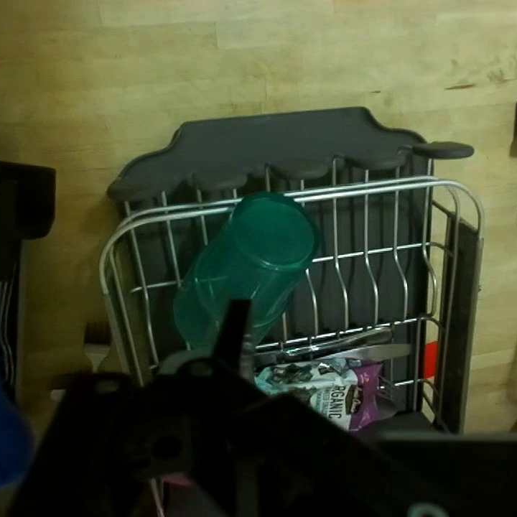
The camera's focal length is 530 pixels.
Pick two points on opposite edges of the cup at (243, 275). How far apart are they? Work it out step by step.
True size ≈ 7.7 cm
Opposite edges: (202, 250), (287, 303)
Apparent size = √((287 - 202)² + (303 - 250)²) = 100 px
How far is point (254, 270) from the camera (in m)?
0.363
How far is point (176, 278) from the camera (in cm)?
49.1
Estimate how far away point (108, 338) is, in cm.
56.1
